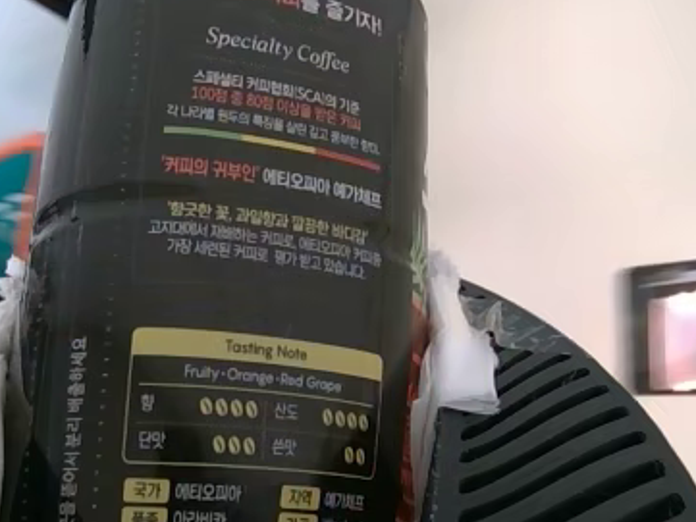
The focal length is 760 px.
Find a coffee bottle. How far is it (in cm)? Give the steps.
Location: (228, 268)
Opposite edges: (31, 252), (425, 288)
Size in pixels = √((425 − 31)² + (288 − 252)²) = 396 px
True size ≈ 5.2 cm
Depth = focal length × true size / size in pixels = 760 × 5.2 / 396 = 10.0 cm
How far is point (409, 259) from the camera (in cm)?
10.2
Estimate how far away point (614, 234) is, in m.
0.309
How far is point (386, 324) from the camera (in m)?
0.098
